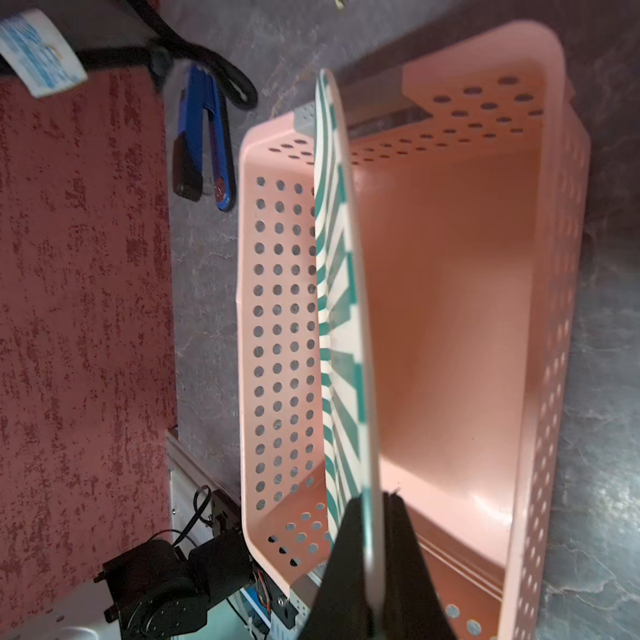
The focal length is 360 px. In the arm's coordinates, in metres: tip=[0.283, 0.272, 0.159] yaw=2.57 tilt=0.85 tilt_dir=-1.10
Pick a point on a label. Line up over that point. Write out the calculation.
Label: at (27, 38)
Going straight down, the gripper lands at: (560, 398)
Offset right in the picture ≈ -0.176 m
Offset up in the picture ≈ 0.164 m
Picture right, in the arm's axes = (cos(yaw), sin(yaw)) = (cos(2.57), sin(2.57)) = (-0.841, 0.541)
Picture up, in the arm's axes = (-sin(yaw), cos(yaw)) = (-0.541, -0.841)
Move = offset right × picture right + offset up × picture up = -0.176 × (-0.841, 0.541) + 0.164 × (-0.541, -0.841) = (0.059, -0.233) m
Goal = tip + move = (0.283, 0.272) + (0.059, -0.233) = (0.342, 0.039) m
Length of the move = √(0.059² + (-0.233)²) = 0.240 m
Lined up before the move (within 0.02 m)? 0.240 ≥ 0.02, so no
